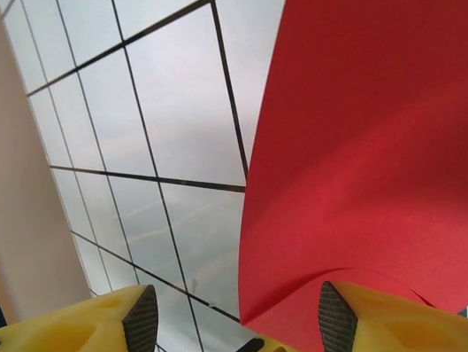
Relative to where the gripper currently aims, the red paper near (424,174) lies 57 mm to the right and 25 mm up.
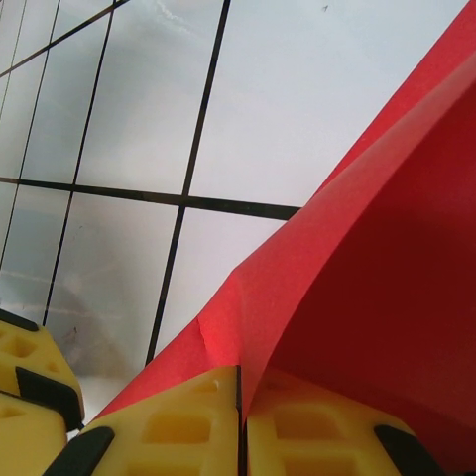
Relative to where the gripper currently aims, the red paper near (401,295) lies 29 mm to the right and 30 mm up.
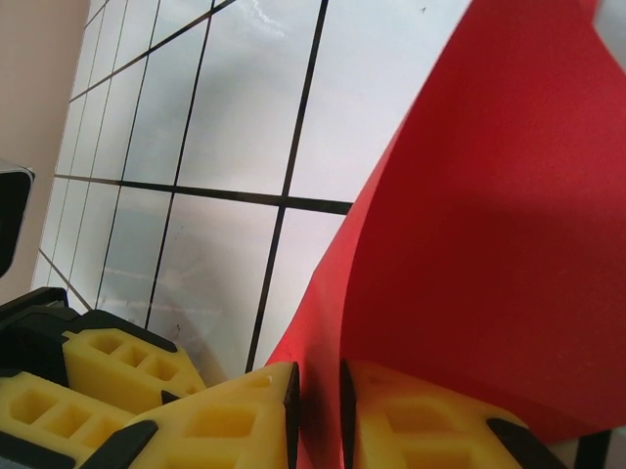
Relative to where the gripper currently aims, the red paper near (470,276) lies 31 mm to the right and 29 mm up.
